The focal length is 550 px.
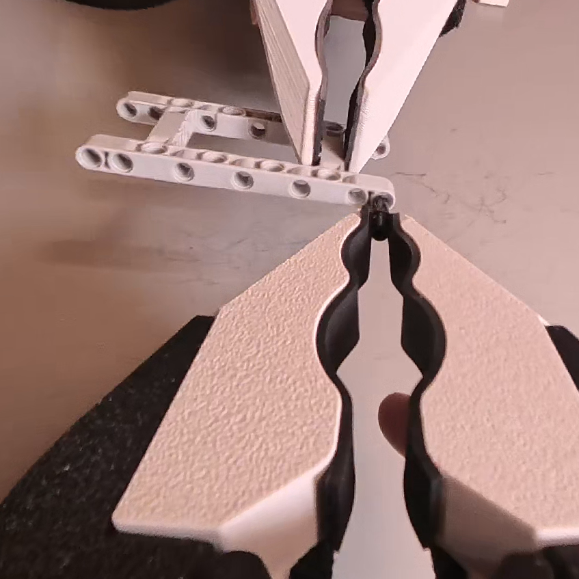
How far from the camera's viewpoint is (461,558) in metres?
0.074

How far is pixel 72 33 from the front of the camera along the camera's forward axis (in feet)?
0.916

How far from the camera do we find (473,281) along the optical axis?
3.95 inches

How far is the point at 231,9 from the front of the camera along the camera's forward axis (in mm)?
287

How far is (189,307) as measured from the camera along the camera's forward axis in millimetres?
211

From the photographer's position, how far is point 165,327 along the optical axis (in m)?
0.208

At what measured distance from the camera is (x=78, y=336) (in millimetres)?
208
